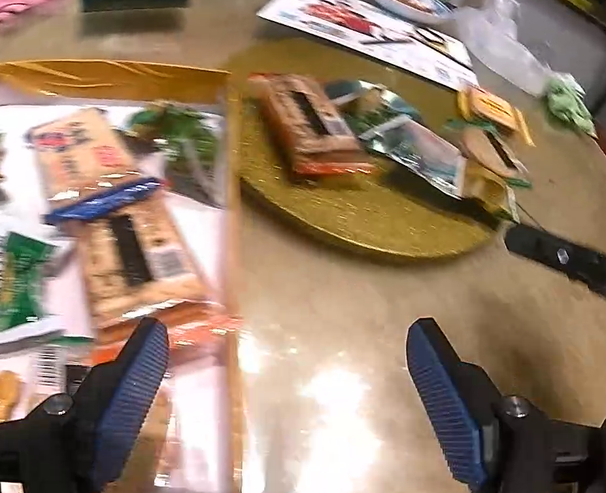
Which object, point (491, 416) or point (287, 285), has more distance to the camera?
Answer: point (287, 285)
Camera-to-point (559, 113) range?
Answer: 21.4 in
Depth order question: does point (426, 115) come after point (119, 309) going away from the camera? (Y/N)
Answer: Y
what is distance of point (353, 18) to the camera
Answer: 20.6 in
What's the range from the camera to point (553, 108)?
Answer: 21.4 in
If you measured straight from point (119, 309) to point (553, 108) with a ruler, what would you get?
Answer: 26.5 in
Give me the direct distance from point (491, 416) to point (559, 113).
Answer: 25.8 in
